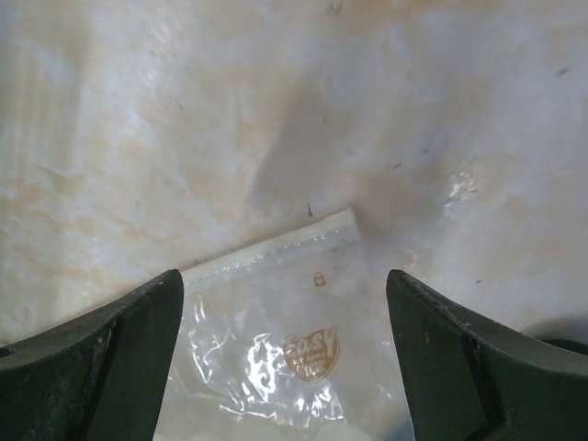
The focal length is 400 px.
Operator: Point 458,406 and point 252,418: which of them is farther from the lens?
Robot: Point 252,418.
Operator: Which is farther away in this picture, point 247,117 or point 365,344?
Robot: Point 365,344.
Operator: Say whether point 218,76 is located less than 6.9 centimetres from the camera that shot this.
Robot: No.
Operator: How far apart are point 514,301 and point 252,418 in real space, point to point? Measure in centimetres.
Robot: 16.5 centimetres.
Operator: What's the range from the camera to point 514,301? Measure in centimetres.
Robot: 18.1 centimetres.
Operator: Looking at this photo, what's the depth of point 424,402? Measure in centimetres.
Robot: 10.7 centimetres.
